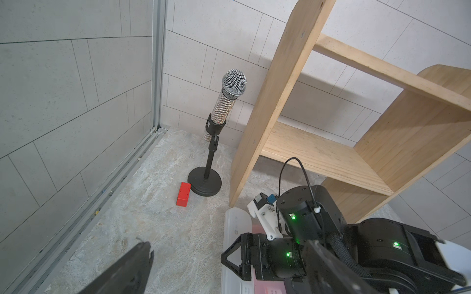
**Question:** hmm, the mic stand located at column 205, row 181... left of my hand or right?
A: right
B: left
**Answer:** B

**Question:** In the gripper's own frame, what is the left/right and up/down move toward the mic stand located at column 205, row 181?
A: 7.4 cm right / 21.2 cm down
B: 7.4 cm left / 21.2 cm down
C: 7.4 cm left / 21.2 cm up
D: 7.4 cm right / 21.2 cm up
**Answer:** B

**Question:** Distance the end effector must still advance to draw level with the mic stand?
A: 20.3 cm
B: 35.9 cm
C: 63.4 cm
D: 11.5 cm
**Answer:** B

